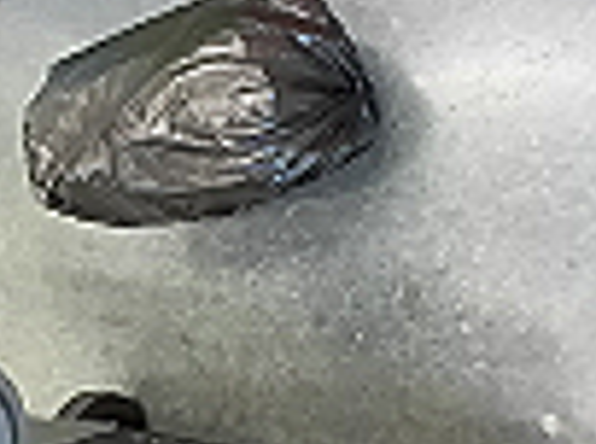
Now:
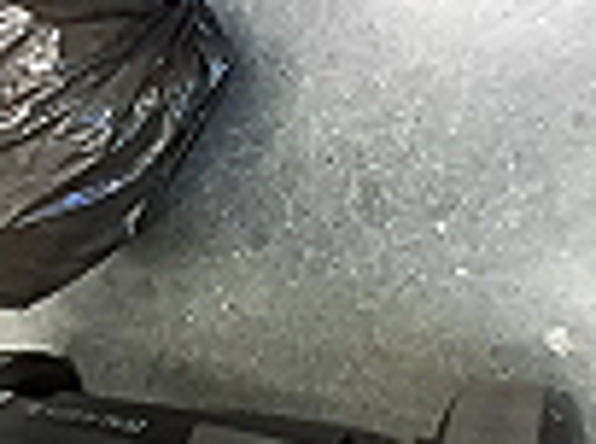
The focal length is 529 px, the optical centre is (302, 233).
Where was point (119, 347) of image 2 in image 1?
[186, 397]
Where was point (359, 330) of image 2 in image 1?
[395, 401]
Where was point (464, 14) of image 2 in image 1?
[491, 177]
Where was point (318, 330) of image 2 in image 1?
[362, 398]
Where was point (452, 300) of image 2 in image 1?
[471, 385]
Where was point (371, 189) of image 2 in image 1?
[412, 293]
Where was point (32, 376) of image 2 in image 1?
[113, 415]
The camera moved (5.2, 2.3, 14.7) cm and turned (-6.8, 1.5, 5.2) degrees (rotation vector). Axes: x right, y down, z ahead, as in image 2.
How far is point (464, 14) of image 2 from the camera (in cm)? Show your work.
Same point in image 1: (491, 177)
Lens distortion: small
Corrected for the turn = (491, 177) rotated by (6.8, -1.5, -5.2) degrees = (471, 97)
Parallax in y = 97 - 14 = 83 px
Pixels from centre = 97 - 233 = -136 px
Depth = (focal length × move down - pixels from centre × move ahead) / parallax = (529 × 2.3 - (-136) × 14.7) / 83 = (1216.7 - (-1999.2)) / 83 = 3215.9 / 83 = 38.7 cm
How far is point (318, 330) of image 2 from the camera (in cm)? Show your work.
Same point in image 1: (362, 398)
Lens distortion: small
Corrected for the turn = (362, 398) rotated by (6.8, -1.5, -5.2) degrees = (358, 326)
Parallax in x = 358 - 318 = 40 px
Pixels from centre = 358 - 302 = 56 px
Depth = (focal length × move right - pixels from centre × move ahead) / parallax = (529 × 5.2 - 56 × 14.7) / 40 = (2750.8 - 823.2) / 40 = 1927.6 / 40 = 48.2 cm
